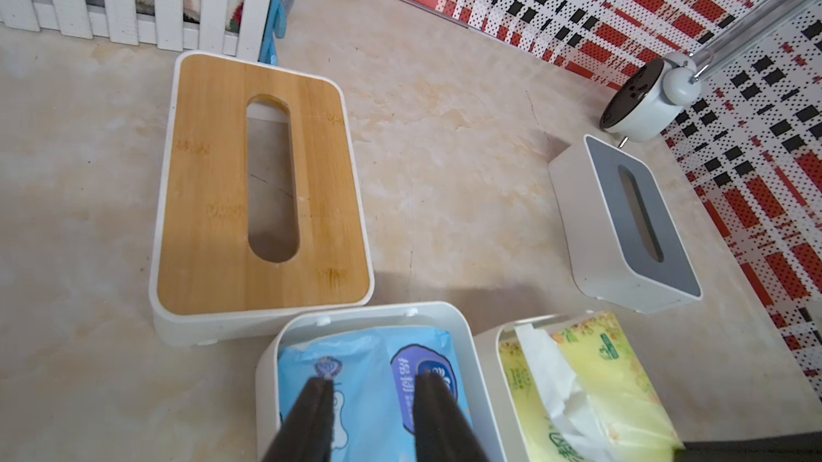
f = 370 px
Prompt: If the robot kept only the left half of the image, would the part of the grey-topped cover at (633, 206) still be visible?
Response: no

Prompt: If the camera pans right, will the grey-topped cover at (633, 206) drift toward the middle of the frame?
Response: yes

